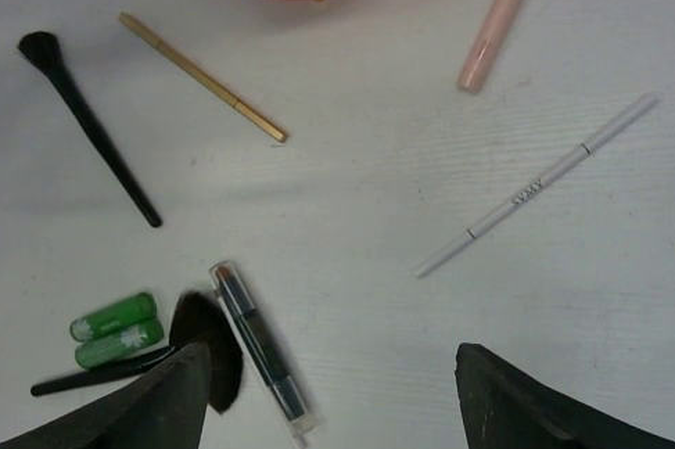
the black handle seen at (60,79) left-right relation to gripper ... Left.
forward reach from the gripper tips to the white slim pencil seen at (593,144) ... 0.156 m.
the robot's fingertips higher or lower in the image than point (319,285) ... Lower.
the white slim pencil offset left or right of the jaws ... Right by 0.138 m.
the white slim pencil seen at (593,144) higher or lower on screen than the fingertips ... Higher.
